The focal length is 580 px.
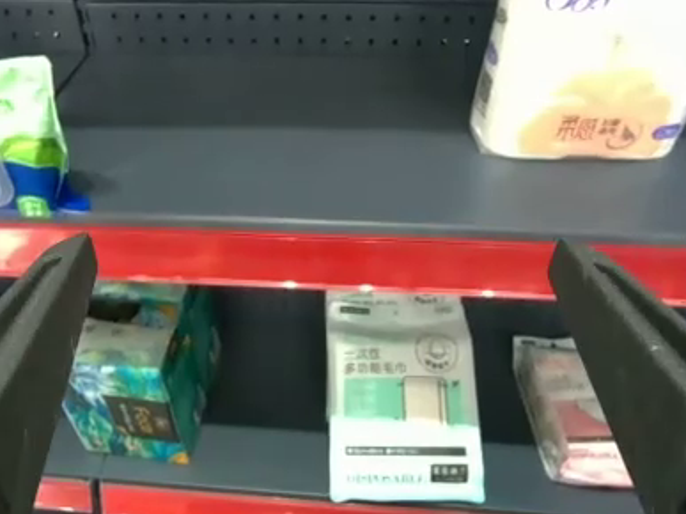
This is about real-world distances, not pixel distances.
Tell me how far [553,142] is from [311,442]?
19.16 inches

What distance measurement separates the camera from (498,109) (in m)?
0.462

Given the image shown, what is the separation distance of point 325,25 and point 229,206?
0.296m

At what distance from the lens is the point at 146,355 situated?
59.9 centimetres

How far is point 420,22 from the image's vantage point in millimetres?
624

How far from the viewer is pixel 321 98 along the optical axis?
565 millimetres

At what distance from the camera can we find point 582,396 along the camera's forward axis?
759 mm

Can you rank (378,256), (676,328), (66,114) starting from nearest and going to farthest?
1. (676,328)
2. (378,256)
3. (66,114)

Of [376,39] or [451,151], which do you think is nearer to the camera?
[451,151]

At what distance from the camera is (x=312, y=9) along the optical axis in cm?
61.8

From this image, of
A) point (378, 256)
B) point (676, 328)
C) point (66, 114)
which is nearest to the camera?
point (676, 328)

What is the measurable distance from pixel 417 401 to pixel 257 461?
0.730 feet

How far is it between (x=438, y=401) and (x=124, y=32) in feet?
1.813

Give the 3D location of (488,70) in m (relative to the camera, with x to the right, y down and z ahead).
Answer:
(0.108, -0.142, 0.464)

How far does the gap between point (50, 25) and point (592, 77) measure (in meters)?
0.550

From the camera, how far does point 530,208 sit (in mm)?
429

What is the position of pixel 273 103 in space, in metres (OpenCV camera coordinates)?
(-0.068, -0.145, 0.558)

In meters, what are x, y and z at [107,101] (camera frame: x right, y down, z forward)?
(-0.232, -0.152, 0.557)

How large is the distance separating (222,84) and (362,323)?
328 mm

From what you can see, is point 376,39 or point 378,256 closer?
point 378,256

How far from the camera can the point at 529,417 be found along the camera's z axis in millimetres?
779

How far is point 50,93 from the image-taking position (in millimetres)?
361
